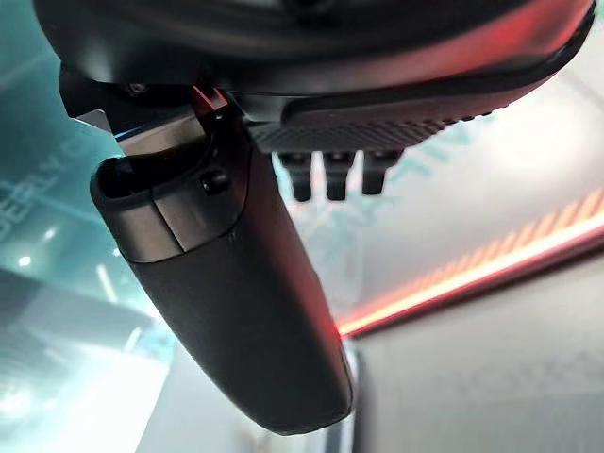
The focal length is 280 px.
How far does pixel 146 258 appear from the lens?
0.061m

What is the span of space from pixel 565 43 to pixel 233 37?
0.187 ft

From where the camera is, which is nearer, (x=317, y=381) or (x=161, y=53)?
(x=161, y=53)

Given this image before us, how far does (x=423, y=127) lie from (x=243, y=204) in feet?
0.143

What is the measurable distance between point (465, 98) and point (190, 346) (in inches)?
3.23

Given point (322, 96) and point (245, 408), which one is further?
point (245, 408)

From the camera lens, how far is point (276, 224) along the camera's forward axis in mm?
70

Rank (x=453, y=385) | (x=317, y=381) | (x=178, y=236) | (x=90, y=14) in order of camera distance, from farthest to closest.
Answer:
1. (x=453, y=385)
2. (x=317, y=381)
3. (x=178, y=236)
4. (x=90, y=14)

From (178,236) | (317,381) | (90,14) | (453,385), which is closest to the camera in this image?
(90,14)

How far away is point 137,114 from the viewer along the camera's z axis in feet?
0.180

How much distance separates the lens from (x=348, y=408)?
0.088 metres

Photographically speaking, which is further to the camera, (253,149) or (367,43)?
(253,149)

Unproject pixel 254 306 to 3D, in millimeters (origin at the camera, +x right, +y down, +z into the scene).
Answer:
(-11, 17, 69)

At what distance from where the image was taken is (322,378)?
81 millimetres

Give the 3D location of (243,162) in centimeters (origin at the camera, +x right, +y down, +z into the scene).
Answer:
(-1.3, -1.6, 6.3)

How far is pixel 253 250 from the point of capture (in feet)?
0.213

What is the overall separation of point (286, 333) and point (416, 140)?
5.8 cm

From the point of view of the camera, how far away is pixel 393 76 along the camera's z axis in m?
0.050

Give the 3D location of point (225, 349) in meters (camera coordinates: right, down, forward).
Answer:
(-0.019, 0.029, 0.073)

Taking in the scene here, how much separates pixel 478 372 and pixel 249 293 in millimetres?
906

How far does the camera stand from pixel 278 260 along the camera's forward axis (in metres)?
0.069

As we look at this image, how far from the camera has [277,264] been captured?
6.9 centimetres

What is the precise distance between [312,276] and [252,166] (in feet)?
0.113
